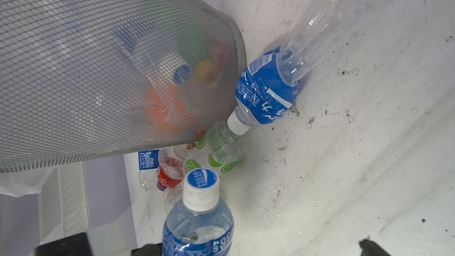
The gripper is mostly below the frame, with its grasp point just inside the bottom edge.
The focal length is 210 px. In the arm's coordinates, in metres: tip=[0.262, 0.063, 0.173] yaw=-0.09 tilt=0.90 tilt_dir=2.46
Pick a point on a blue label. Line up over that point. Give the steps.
Blue label: at (263, 93)
Going straight down, the gripper lands at: (372, 185)
Gap right in the image ≈ -0.092 m
Gap up in the image ≈ 0.087 m
Image right, in the arm's axes = (cos(yaw), sin(yaw)) = (cos(-0.09), sin(-0.09)) = (0.996, -0.090)
Image up, in the arm's axes = (-sin(yaw), cos(yaw)) = (0.090, 0.996)
Move = gap right * image right + gap up * image up = -0.092 * (0.996, -0.090) + 0.087 * (0.090, 0.996) = (-0.084, 0.095) m
Goal = tip + move = (0.262, 0.063) + (-0.084, 0.095) = (0.178, 0.158) m
Distance to move = sqrt((-0.084)^2 + 0.095^2) = 0.127 m
Lined up before the move (within 0.02 m)? 0.127 >= 0.02, so no
